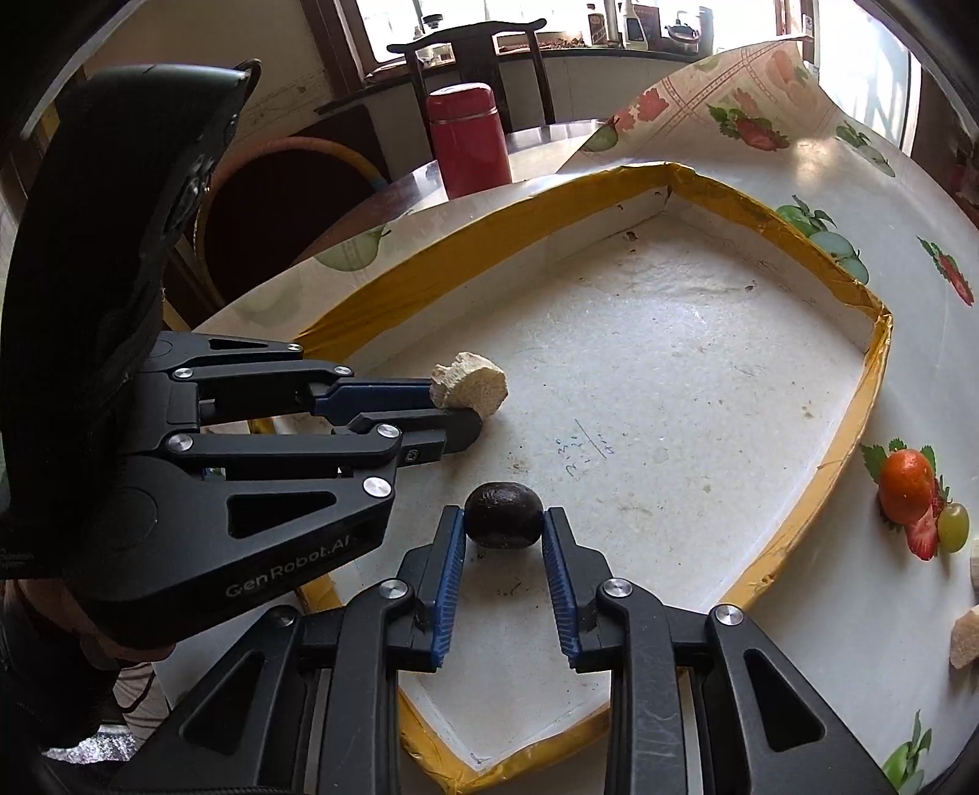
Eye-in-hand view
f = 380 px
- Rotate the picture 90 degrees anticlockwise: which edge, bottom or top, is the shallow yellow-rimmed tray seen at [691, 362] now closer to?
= top
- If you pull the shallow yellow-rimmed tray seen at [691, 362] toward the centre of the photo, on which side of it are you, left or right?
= left
